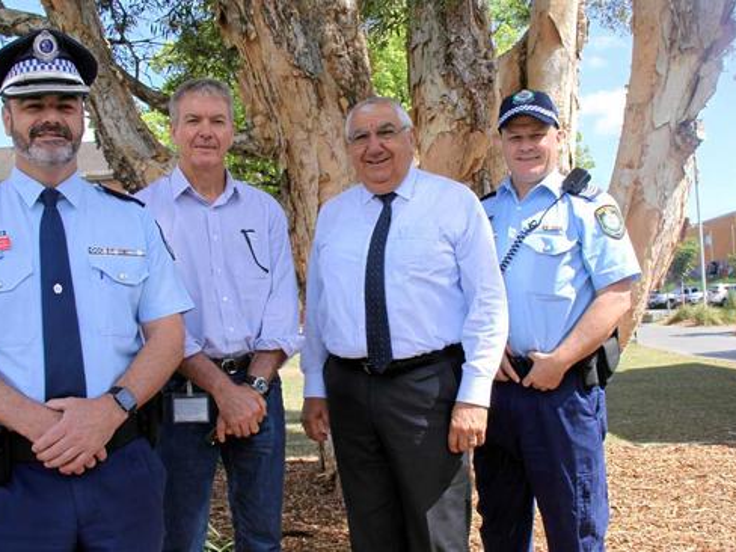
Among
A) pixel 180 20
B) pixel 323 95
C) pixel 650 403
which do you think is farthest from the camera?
pixel 650 403

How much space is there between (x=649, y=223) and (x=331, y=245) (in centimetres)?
274

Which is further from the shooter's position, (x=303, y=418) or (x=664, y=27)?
(x=664, y=27)

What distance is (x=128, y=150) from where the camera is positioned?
5.44 metres

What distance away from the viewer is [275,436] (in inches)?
121

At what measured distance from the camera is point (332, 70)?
4.70 m

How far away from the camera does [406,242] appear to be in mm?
2979

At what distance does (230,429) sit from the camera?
9.62ft

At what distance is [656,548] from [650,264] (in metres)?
1.73

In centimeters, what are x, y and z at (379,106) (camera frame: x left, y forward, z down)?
(-4, 310, -65)

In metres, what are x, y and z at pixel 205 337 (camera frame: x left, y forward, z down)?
(0.61, 3.04, 0.23)

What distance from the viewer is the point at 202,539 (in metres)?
3.08

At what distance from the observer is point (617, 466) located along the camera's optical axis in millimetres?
6567

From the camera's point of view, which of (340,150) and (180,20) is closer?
(340,150)

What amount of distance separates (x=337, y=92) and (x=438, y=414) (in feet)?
8.08

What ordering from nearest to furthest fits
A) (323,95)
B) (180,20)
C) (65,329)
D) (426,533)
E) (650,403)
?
(65,329)
(426,533)
(323,95)
(180,20)
(650,403)

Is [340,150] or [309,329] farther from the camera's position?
[340,150]

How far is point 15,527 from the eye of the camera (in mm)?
2141

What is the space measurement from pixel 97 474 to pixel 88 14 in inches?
177

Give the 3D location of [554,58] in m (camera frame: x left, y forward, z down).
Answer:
(-1.22, 5.31, -1.43)

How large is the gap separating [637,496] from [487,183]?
95.3 inches

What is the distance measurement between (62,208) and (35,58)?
457 mm

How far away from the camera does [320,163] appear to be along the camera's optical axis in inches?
190
